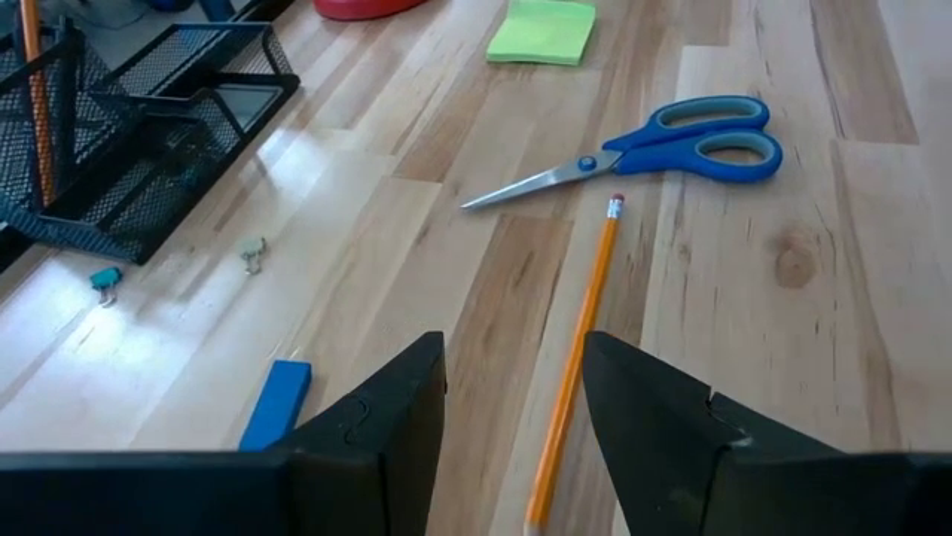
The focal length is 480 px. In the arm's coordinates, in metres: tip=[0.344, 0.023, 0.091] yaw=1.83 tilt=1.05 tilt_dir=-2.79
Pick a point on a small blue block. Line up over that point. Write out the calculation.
Small blue block: at (277, 402)
Where the gripper would land: (545, 489)
Error right in the picture ≈ -0.123 m
Error up in the picture ≈ 0.043 m
Picture right, in the arm's axes = (cos(yaw), sin(yaw)) = (cos(1.83), sin(1.83)) = (-0.256, 0.967)
Picture up, in the arm's axes = (-sin(yaw), cos(yaw)) = (-0.967, -0.256)
Move = error right × picture right + error up × picture up = -0.123 × (-0.256, 0.967) + 0.043 × (-0.967, -0.256) = (-0.010, -0.130) m
New position = tip + move = (0.344, 0.023) + (-0.010, -0.130) = (0.334, -0.107) m
Length of the move = √((-0.010)² + (-0.130)²) = 0.130 m
Lined up already (within 0.02 m)? 0.130 ≥ 0.02, so no
